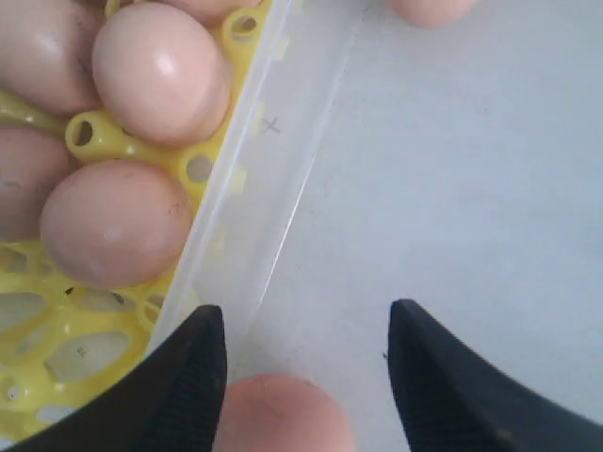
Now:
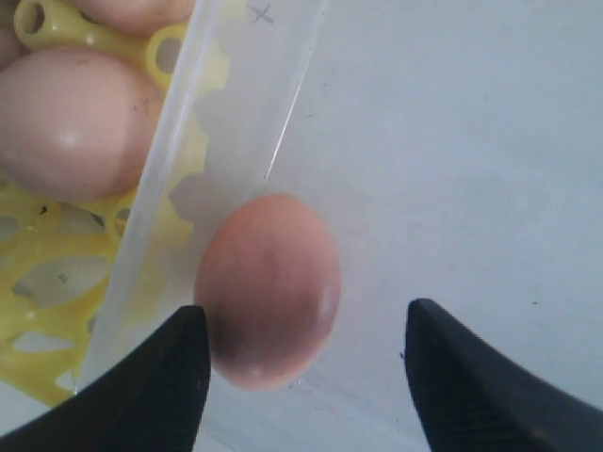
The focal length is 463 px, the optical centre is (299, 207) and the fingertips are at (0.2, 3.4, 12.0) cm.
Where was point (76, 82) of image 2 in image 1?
[123, 192]
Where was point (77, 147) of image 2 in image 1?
[121, 244]
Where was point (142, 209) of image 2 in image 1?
[177, 294]
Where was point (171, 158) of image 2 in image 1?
[202, 252]
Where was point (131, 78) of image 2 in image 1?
[166, 187]
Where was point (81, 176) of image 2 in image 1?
[121, 267]
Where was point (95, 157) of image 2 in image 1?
[135, 251]
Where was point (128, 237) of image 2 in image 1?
[163, 317]
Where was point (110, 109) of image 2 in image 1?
[149, 213]
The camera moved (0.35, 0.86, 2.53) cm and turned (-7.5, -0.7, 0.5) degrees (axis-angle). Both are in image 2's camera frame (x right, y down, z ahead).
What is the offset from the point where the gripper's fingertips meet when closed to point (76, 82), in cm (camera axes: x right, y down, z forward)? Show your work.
Match in image 1: (123, 192)
Lens distortion: small
Corrected for the turn = (123, 192) rotated by (7.5, 0.7, -0.5) degrees = (127, 132)
Shift in x = 127 − 76 = 51 px
Pixels from centre = 127 − 299 = -172 px
Depth = (focal length × move right − pixels from centre × move ahead) ÷ shift = (463 × 0.35 − (-172) × 2.53) ÷ 51 = (162.05 − (-435.16)) ÷ 51 = 597.21 ÷ 51 = 11.7 cm
Right of the camera = (x − centre x) × depth ÷ focal length = (76 − 299) × 11.7 ÷ 463 = -5.6 cm
Down from the camera = (y − centre y) × depth ÷ focal length = (82 − 207) × 11.7 ÷ 463 = -3.2 cm
Offset = (right, down, depth) − fingertips = (-5.6, -3.2, 11.7) − (0.2, 3.4, 12.0) = (-5.8, -6.6, -0.3) cm
Between the fingers? no
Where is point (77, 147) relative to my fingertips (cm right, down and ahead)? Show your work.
Match in image 1: (121, 244)
Lens distortion: small
Corrected for the turn = (121, 244) rotated by (7.5, 0.7, -0.5) degrees = (128, 185)
Shift in x = 128 − 77 = 51 px
Pixels from centre = 128 − 299 = -171 px
Depth = (focal length × move right − pixels from centre × move ahead) ÷ shift = (463 × 0.35 − (-171) × 2.53) ÷ 51 = (162.05 − (-432.63)) ÷ 51 = 594.68 ÷ 51 = 11.7 cm
Right of the camera = (x − centre x) × depth ÷ focal length = (77 − 299) × 11.7 ÷ 463 = -5.6 cm
Down from the camera = (y − centre y) × depth ÷ focal length = (147 − 207) × 11.7 ÷ 463 = -1.5 cm
Offset = (right, down, depth) − fingertips = (-5.6, -1.5, 11.7) − (0.2, 3.4, 12.0) = (-5.8, -4.9, -0.3) cm
Between the fingers? no
